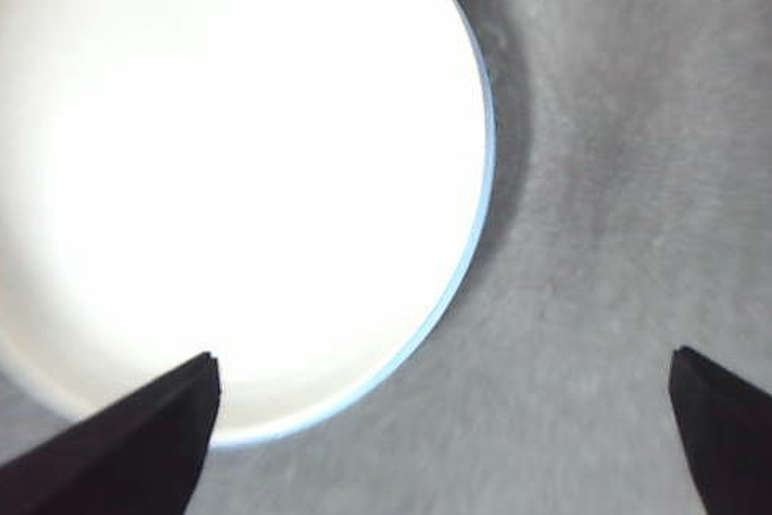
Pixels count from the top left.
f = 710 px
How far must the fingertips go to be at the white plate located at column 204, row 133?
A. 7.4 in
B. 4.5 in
A. 7.4 in
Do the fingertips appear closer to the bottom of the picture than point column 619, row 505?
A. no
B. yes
A. no
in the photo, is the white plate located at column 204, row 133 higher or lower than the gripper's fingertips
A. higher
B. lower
A. higher
